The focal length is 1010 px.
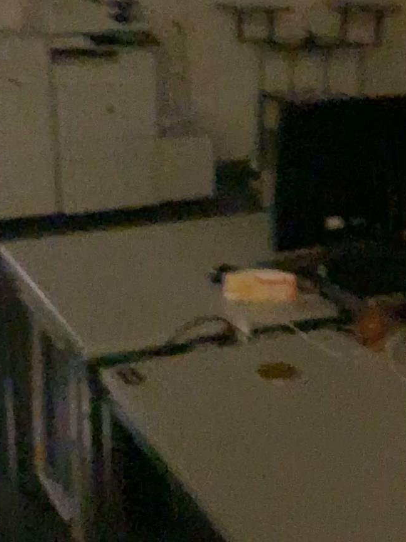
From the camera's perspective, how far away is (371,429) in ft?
5.70

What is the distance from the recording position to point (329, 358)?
2.02m

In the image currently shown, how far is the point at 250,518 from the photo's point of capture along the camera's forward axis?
149 cm

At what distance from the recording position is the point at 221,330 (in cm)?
218

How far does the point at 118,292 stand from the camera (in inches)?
96.2

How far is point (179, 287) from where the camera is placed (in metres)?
2.42

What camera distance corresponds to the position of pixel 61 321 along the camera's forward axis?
240 cm
